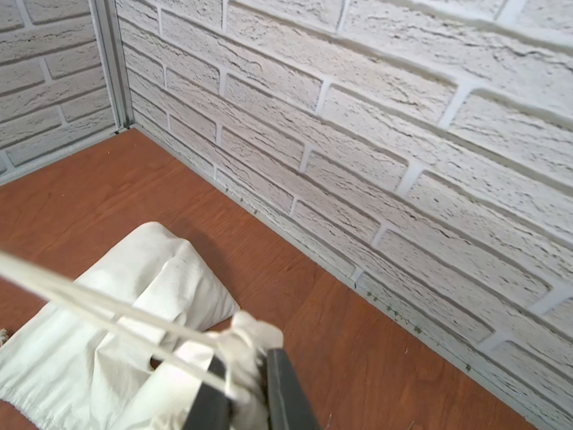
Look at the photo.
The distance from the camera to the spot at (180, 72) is 54.2 centimeters.
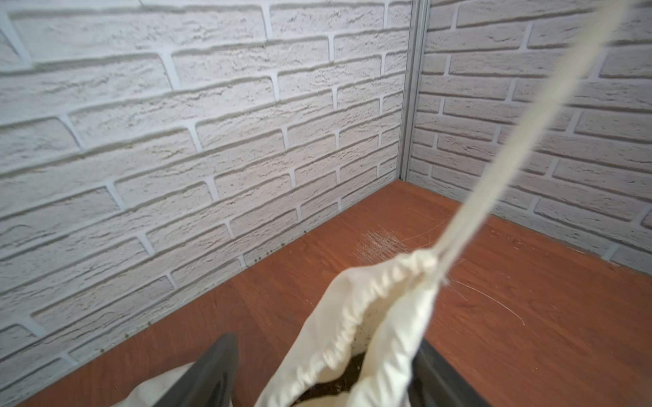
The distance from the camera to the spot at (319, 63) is 47.1 centimeters.
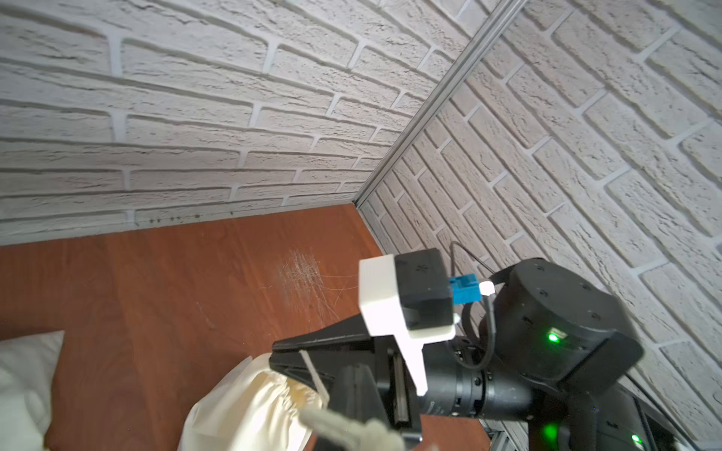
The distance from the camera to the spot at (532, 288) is 16.0 centimeters.
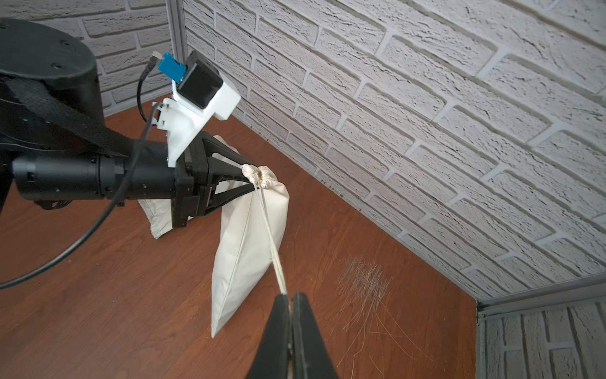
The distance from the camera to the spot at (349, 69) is 48.8 centimeters.
